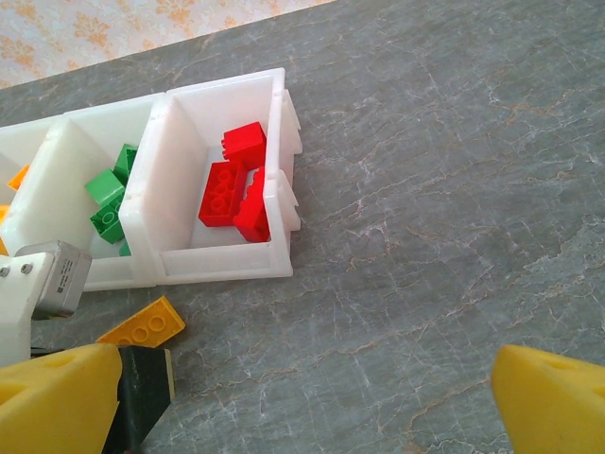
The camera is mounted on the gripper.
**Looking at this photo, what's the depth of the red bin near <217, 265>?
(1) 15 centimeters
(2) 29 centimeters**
(2)

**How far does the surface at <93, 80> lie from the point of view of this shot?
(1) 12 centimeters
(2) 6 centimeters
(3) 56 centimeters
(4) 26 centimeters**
(3)

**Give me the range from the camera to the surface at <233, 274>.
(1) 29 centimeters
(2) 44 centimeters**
(1)

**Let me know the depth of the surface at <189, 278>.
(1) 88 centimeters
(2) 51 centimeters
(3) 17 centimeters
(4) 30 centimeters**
(4)

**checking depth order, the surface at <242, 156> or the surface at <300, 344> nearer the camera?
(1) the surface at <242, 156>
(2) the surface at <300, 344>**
(2)

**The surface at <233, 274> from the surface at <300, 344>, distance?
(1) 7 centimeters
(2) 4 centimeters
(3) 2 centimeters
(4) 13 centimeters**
(1)

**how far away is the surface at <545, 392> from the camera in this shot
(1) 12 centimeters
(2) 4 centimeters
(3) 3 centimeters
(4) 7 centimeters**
(4)

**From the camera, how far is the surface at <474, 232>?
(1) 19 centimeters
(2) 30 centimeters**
(2)

